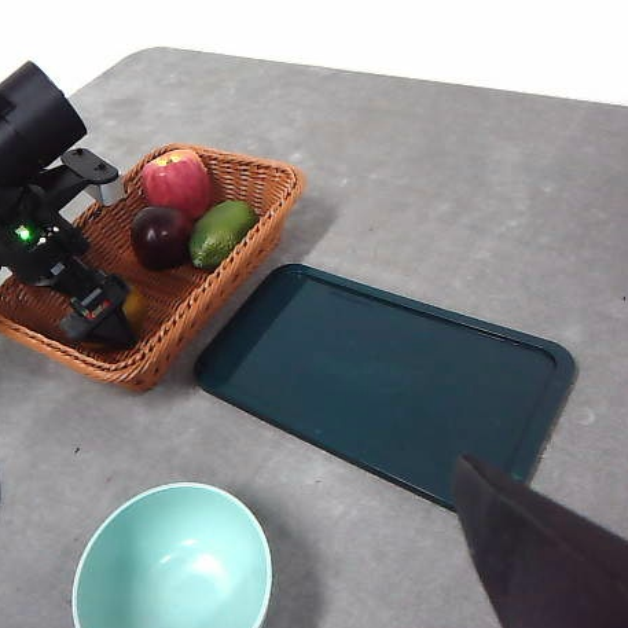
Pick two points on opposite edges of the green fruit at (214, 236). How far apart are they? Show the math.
Real span: about 7.6 cm
Edge pixels: (192, 262), (244, 202)
Apparent span = sqrt((244 - 192)^2 + (262 - 202)^2) = 79 px
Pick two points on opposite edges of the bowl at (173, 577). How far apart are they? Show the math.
Real span: about 12.4 cm
Edge pixels: (76, 570), (272, 570)
Apparent span = 272 - 76 = 196 px
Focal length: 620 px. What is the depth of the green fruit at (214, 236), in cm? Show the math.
Distance from the camera = focal length * real span / apparent span = 620 * 7.6 / 79 = 59.6 cm
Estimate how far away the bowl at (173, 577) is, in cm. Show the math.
Distance from the camera = focal length * real span / apparent span = 620 * 12.4 / 196 = 39.2 cm
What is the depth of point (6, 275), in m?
0.682
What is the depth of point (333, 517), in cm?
43.0
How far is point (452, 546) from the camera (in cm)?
40.0
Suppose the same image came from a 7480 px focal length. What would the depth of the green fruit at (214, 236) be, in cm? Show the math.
Distance from the camera = focal length * real span / apparent span = 7480 * 7.6 / 79 = 719.6 cm
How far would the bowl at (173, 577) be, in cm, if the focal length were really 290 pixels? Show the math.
Distance from the camera = focal length * real span / apparent span = 290 * 12.4 / 196 = 18.3 cm
